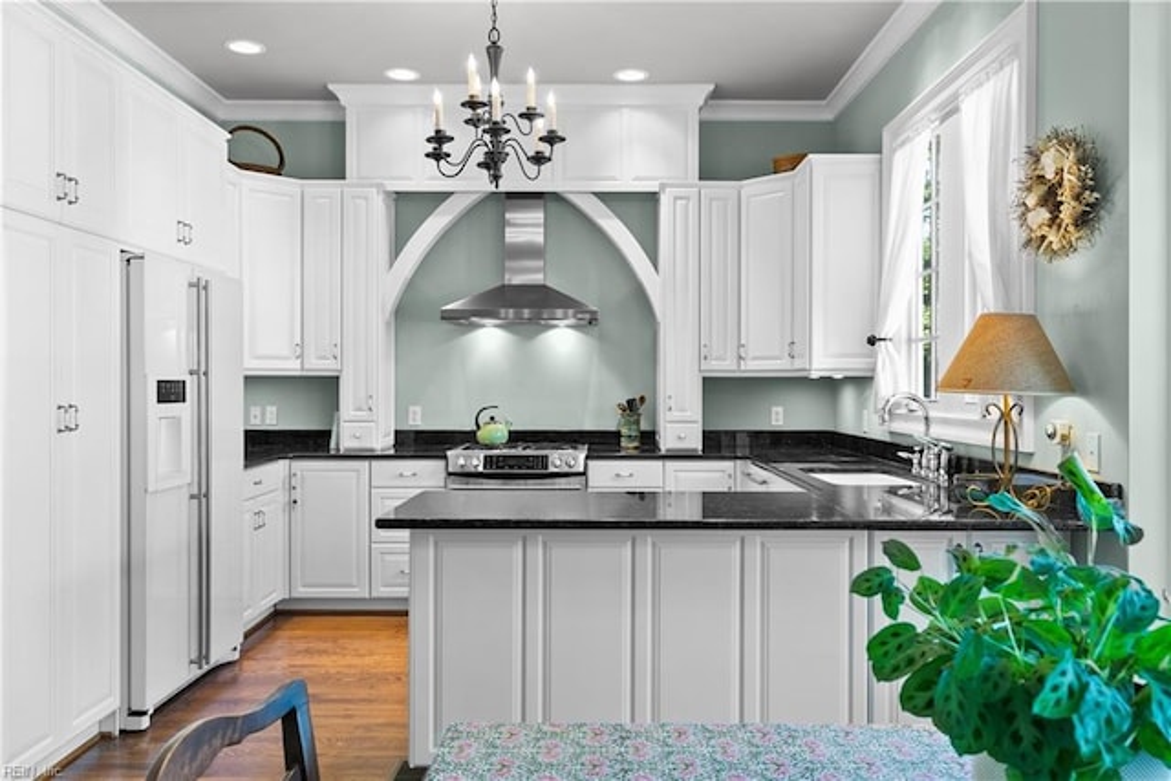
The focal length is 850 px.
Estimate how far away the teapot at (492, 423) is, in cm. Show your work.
Opposite edges: (492, 404), (492, 446)
Physical size ≈ 25.2 cm
Size in the image = 446 − 404 = 42 px
Distance from the camera = focal length × physical size / size in the image = 850 × 25.2 / 42 = 510.0 cm
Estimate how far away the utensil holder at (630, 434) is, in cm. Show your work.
Opposite edges: (630, 411), (630, 452)
Physical size ≈ 24.9 cm
Size in the image = 452 − 411 = 41 px
Distance from the camera = focal length × physical size / size in the image = 850 × 24.9 / 41 = 516.2 cm
